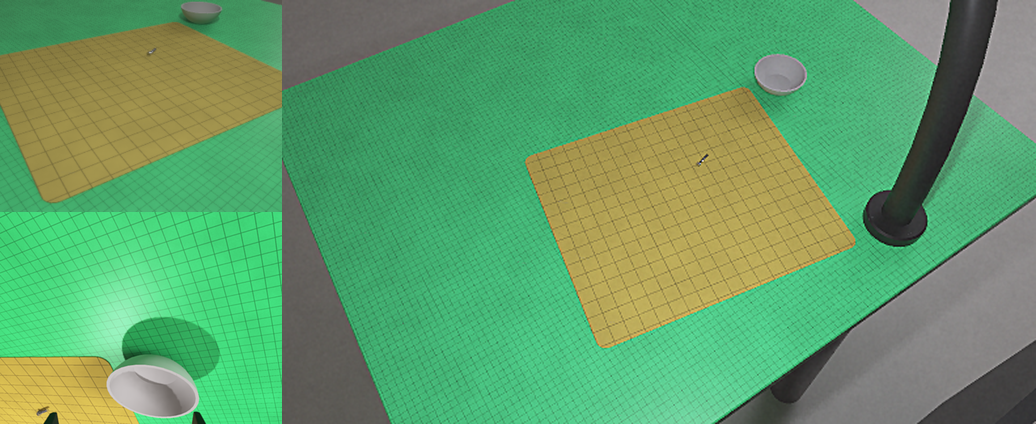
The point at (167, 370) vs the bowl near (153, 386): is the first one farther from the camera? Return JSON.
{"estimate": false}
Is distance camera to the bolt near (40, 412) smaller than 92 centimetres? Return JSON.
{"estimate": true}
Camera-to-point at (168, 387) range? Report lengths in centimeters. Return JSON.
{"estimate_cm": 28.3}
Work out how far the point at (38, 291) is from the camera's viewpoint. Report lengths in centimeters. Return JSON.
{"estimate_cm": 23.3}
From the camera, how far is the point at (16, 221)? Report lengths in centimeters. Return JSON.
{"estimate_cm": 19.1}
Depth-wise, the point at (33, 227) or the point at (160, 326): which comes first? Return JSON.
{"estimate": "point at (33, 227)"}
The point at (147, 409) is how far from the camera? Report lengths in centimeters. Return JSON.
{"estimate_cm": 28.5}
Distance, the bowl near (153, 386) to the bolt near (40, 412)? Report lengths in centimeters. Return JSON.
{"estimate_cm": 20.6}
